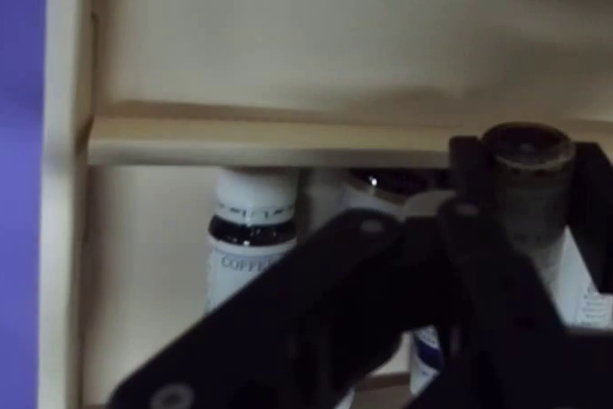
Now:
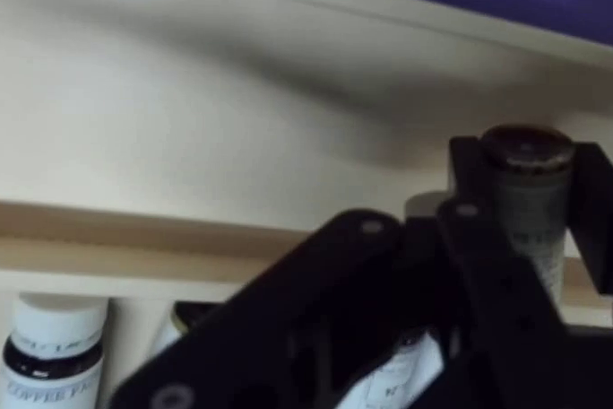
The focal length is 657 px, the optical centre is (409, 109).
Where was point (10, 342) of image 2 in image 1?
[216, 213]
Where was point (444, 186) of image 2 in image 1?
[567, 41]
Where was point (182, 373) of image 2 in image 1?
on the gripper
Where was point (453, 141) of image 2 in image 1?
on the gripper
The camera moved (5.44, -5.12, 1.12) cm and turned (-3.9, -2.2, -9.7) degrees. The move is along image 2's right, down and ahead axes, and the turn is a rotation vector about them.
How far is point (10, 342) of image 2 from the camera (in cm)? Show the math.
Same point in image 1: (216, 213)
Lens distortion: small
Without the rotation = (216, 213) rotated by (3.9, 2.2, 9.7) degrees = (233, 136)
Shift in x = 233 - 10 = 223 px
Pixels from centre = 233 - 409 = -176 px
Depth = (focal length * move right - pixels from centre * move ahead) / shift = (657 * 5.44 - (-176) * 1.12) / 223 = (3574.08 - (-197.12)) / 223 = 3771.2 / 223 = 16.9 cm
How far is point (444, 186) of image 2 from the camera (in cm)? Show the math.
Same point in image 1: (567, 41)
Lens distortion: small
Without the rotation = (567, 41) rotated by (3.9, 2.2, 9.7) degrees = (608, 25)
Shift in x = 608 - 444 = 164 px
Pixels from centre = 608 - 409 = 199 px
Depth = (focal length * move right - pixels from centre * move ahead) / shift = (657 * 5.44 - 199 * 1.12) / 164 = (3574.08 - 222.88) / 164 = 3351.2 / 164 = 20.4 cm
